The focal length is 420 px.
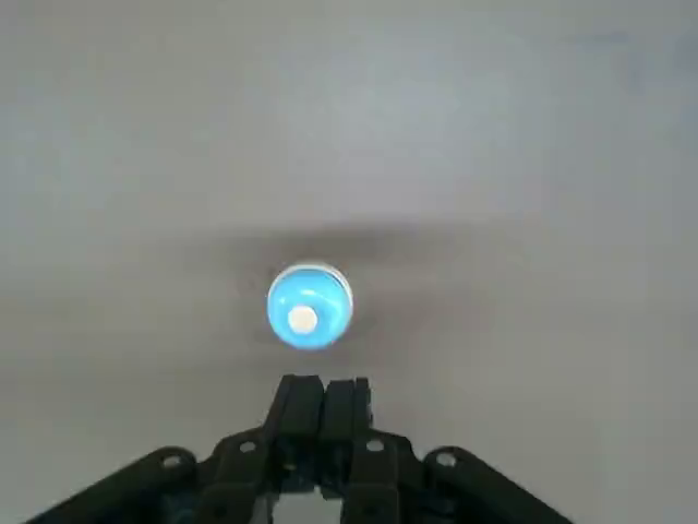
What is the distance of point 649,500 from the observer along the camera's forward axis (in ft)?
1.15

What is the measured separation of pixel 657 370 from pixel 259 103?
36.2 centimetres

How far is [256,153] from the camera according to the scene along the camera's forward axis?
0.989 ft

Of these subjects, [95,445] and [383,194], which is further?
[95,445]

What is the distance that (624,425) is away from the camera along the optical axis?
0.34m

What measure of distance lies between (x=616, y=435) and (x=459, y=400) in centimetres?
13.2

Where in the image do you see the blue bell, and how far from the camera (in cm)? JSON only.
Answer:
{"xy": [309, 307], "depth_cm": 28.6}

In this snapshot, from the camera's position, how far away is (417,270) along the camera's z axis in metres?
0.32

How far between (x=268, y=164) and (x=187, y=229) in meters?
0.08

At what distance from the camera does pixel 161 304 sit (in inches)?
12.96

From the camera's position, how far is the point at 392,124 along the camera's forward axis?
294 mm

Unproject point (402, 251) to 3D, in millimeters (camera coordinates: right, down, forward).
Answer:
(37, -11, 313)

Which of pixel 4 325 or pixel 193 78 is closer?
pixel 193 78

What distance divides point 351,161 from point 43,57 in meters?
0.23

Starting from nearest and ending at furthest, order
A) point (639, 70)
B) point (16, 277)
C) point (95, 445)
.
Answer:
1. point (639, 70)
2. point (16, 277)
3. point (95, 445)

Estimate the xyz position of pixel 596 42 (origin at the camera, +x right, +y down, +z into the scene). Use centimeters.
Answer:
(16.2, -14.9, 27.8)

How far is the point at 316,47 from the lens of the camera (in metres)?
0.28

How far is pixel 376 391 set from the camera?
1.113 feet
